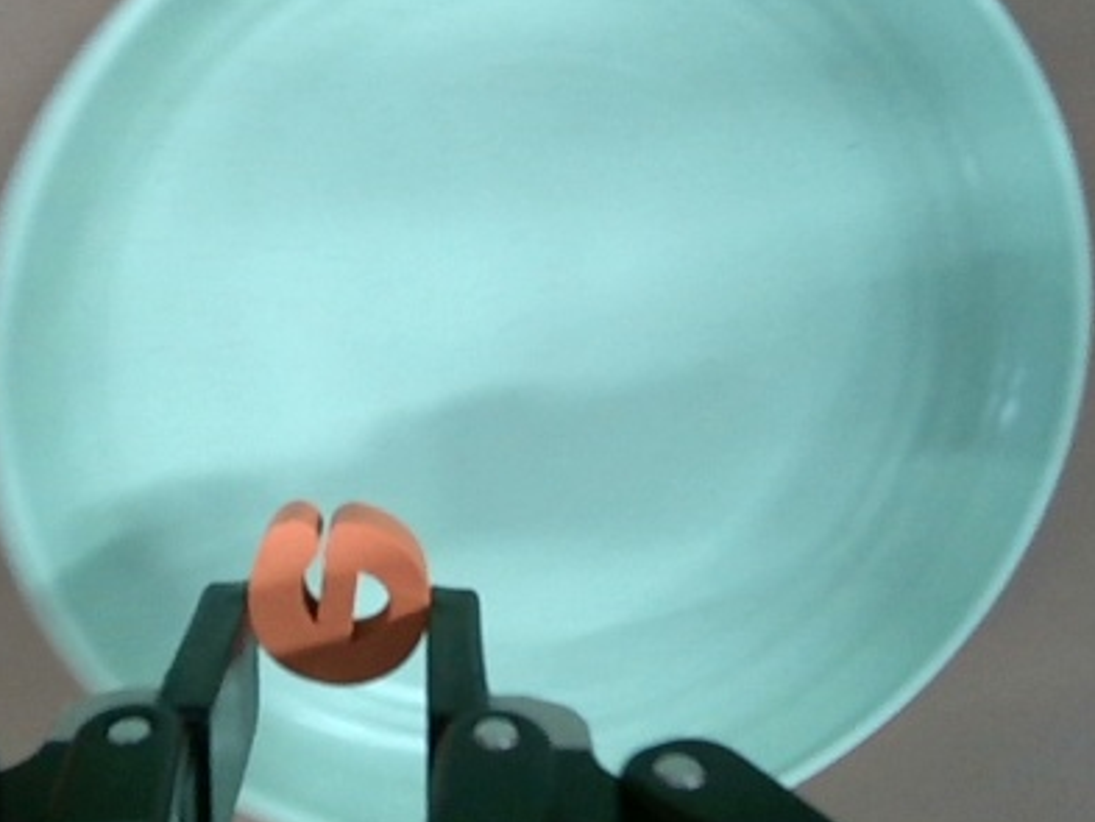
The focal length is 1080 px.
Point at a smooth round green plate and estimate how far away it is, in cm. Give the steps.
Pixel: (567, 185)
Opposite edges: (9, 192), (1085, 348)
Apparent span = √((1085 − 9)² + (348 − 192)²) = 1087 px
True span ≈ 19.3 cm
Distance = focal length × true span ÷ apparent span = 1080 × 19.3 ÷ 1087 = 19.2 cm
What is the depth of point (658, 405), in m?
0.215
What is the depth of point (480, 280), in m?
0.204
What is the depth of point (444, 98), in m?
0.194
